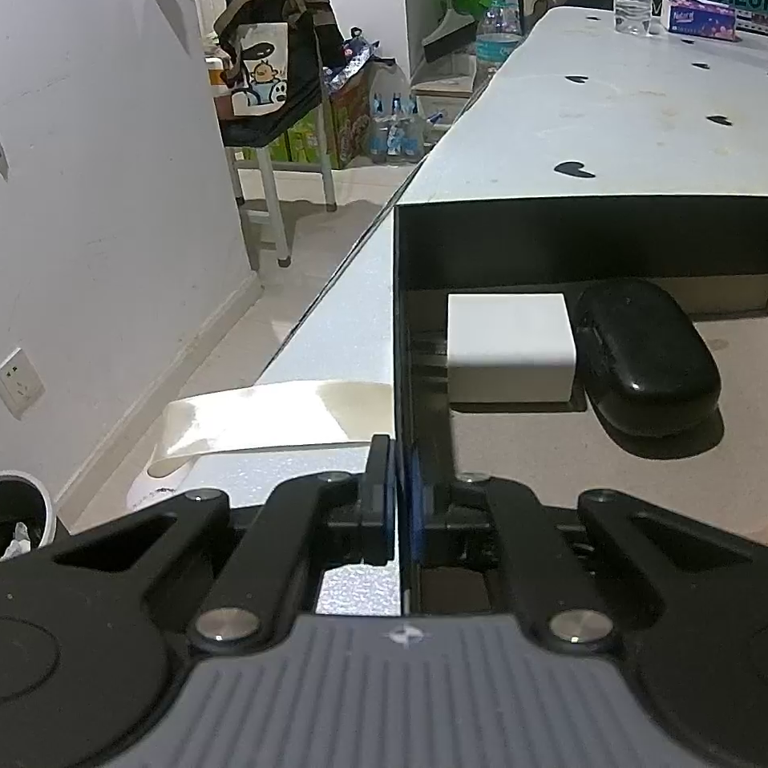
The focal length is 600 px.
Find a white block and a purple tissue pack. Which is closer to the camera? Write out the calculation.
White block: pixel (511, 348), depth ~ 22.6 cm
Purple tissue pack: pixel (699, 15), depth ~ 80.0 cm
Depths: 22.6 < 80.0
Closer: white block
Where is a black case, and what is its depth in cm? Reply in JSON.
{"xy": [647, 360], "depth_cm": 21.4}
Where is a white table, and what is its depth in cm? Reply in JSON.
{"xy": [647, 127], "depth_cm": 49.1}
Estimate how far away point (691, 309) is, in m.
0.273
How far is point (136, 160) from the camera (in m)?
1.076
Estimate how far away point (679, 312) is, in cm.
23.5
